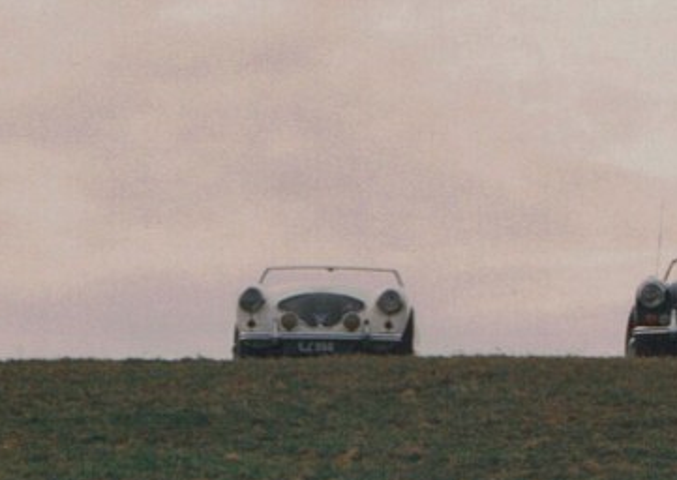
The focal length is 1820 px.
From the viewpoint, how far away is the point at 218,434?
20.6m

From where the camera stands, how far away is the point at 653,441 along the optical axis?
19.9 metres

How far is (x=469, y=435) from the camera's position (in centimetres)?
2024

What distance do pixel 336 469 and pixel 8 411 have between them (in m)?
5.00

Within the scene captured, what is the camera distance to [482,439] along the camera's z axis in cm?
2005

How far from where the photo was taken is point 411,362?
25052 mm

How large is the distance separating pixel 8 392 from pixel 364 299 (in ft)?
21.6

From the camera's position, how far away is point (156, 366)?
82.7 ft

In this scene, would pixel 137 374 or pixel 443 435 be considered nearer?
pixel 443 435

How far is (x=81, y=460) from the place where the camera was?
19.6m

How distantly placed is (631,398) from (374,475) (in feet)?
15.1

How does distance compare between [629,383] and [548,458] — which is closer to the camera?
[548,458]

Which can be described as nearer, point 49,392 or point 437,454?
point 437,454

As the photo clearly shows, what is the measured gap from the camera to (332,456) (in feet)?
64.0

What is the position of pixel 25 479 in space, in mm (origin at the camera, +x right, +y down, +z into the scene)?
(-3279, 2505, 18904)

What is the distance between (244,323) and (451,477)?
9272mm

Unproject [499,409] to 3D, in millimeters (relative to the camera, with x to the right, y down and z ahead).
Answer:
(1899, 2002, 21496)

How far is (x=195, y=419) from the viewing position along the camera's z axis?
21.4m

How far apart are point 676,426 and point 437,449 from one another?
286 cm

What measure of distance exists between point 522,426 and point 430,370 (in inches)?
147

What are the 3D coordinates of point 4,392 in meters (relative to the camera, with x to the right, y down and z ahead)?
(-4.27, 1.95, 23.10)
